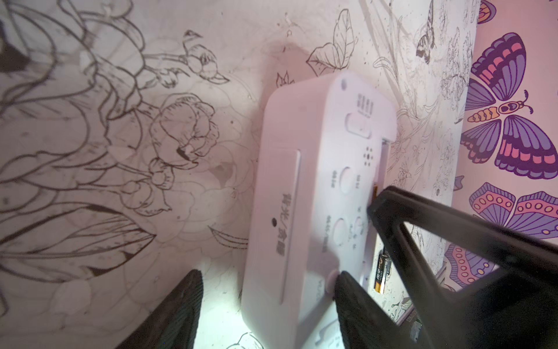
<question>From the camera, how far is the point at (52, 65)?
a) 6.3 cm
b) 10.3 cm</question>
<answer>a)</answer>
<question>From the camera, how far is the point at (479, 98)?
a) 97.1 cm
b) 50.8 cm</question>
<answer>b)</answer>
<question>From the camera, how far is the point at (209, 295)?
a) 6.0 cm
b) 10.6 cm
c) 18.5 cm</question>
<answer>b)</answer>
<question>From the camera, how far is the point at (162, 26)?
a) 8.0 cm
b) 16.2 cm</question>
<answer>a)</answer>
